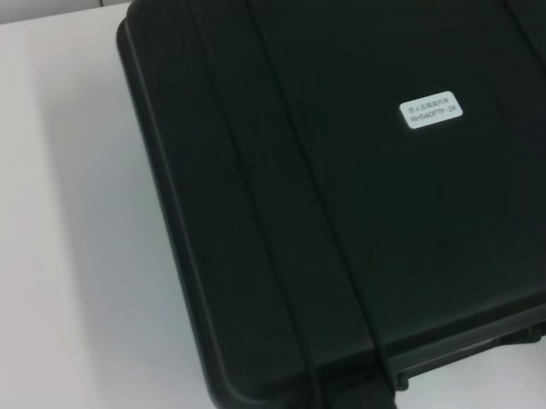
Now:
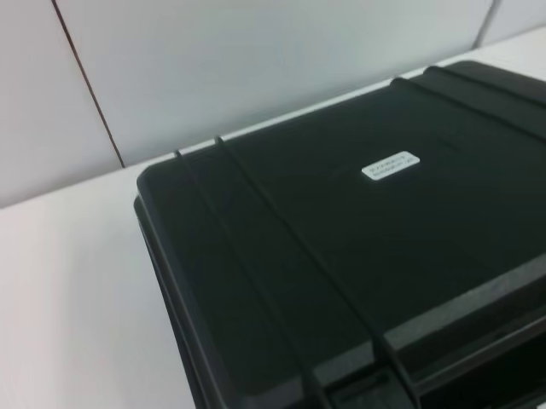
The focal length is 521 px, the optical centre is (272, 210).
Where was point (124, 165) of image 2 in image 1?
[102, 3]
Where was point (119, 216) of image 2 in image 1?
[93, 58]
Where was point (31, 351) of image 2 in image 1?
out of view
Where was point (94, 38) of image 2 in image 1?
out of view
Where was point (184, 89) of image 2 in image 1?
out of view
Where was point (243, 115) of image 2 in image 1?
out of view
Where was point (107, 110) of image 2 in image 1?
out of view
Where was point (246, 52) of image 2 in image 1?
out of view
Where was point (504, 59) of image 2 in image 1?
out of view
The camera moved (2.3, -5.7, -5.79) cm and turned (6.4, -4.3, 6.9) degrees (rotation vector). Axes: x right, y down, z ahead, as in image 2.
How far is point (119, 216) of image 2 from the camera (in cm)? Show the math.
Match in image 1: (93, 58)
Lens distortion: small
Without the rotation = (93, 58) rotated by (-6.4, 4.3, -6.9) degrees = (127, 141)
Disparity in y = 141 − 216 = -75 px
Pixels from centre = 141 − 210 = -69 px
Depth = (focal length × move down − pixels from centre × move ahead) / disparity = (521 × (-5.7) − (-69) × (-5.79)) / (-75) = (-2969.7 − 399.51) / (-75) = -3369.21 / (-75) = 44.9 cm
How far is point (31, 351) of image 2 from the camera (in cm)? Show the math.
Match in image 1: out of view, so can't triangulate
Depth by eye ≈ 34.7 cm
